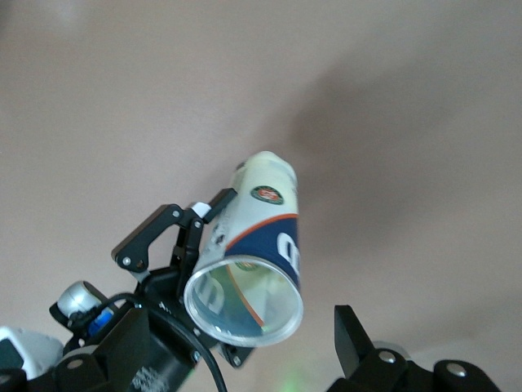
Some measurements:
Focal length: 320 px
the labelled can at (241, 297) side-to-side offset from the jaws: Left 0.3 cm
forward fingertip travel left to the labelled can: 4.4 cm
